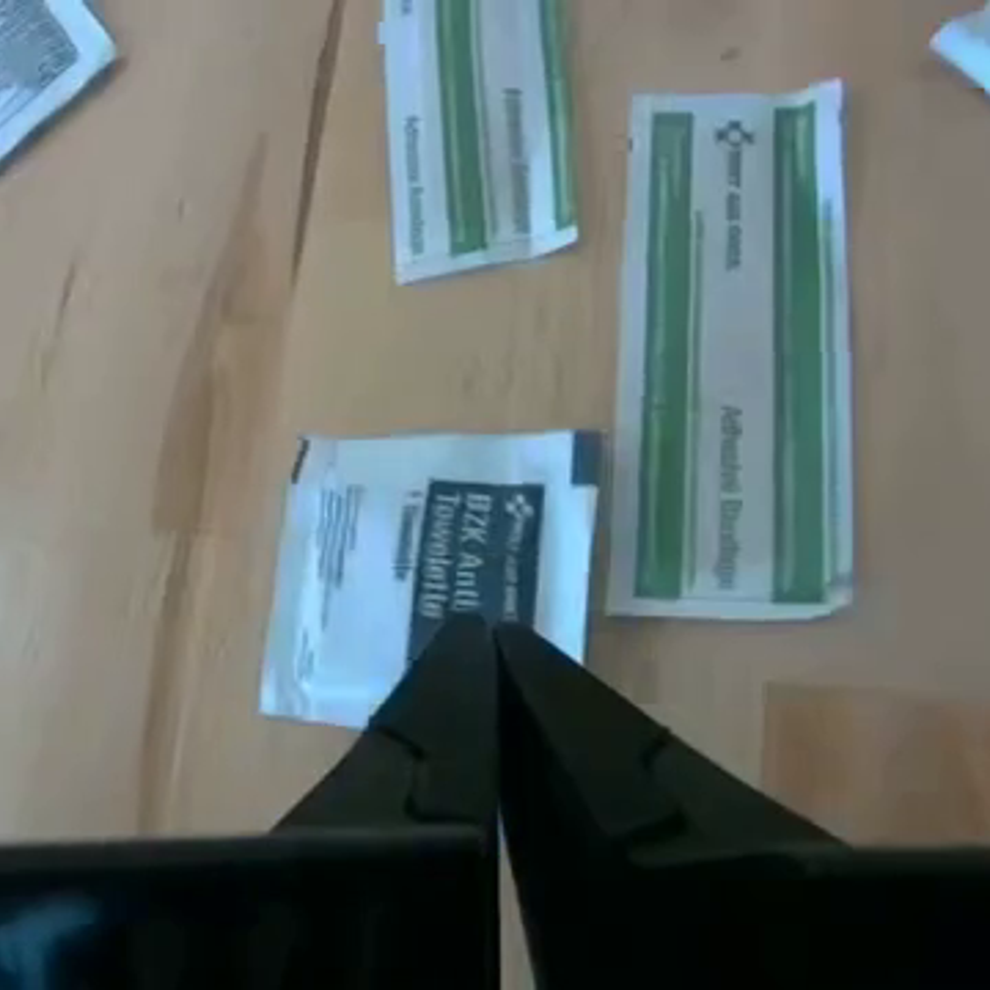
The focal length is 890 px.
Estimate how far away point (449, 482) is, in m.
0.15
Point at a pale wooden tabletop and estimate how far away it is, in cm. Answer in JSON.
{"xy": [28, 496], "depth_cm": 18.0}
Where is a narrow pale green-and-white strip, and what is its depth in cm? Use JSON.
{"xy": [735, 350], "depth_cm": 14.1}
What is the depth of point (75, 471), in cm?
17.8
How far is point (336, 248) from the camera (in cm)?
17.1
